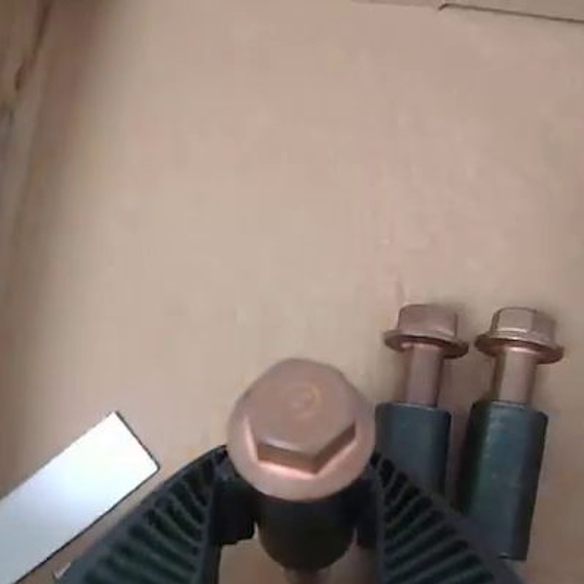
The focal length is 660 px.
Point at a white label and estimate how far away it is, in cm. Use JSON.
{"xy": [49, 507], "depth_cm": 15.8}
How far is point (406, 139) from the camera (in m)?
0.19
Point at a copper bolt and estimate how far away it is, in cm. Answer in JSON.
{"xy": [299, 428], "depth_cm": 9.7}
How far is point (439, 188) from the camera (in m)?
0.18
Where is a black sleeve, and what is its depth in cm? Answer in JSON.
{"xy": [299, 537], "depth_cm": 11.7}
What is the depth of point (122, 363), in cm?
16.8
